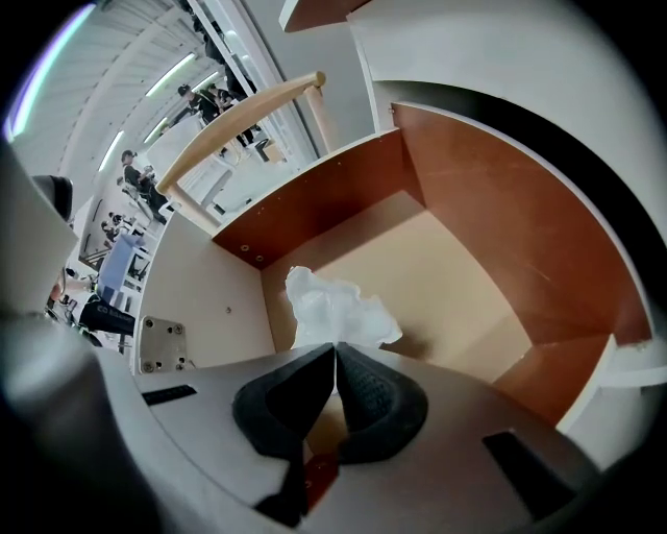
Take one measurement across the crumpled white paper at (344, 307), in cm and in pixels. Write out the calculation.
Actual size ≈ 7.5 cm
Edges: (292, 307), (385, 307)
Apparent size = 385 - 292 = 93 px
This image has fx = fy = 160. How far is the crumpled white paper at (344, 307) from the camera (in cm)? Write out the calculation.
Depth = focal length × actual size / apparent size = 160 × 7.5 / 93 = 12.9 cm
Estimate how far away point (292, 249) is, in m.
0.247
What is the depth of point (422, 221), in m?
0.195
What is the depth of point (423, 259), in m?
0.175
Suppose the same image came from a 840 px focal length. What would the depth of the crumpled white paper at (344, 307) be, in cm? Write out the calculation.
Depth = focal length × actual size / apparent size = 840 × 7.5 / 93 = 67.7 cm
